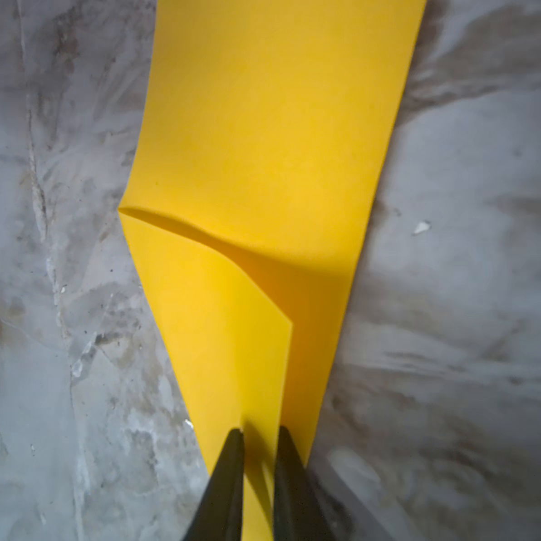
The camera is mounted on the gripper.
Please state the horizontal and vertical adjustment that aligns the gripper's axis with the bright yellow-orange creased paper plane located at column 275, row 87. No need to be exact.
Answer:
Right: 1 cm / up: 9 cm
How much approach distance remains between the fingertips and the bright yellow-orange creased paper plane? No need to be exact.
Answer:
Roughly 5 cm
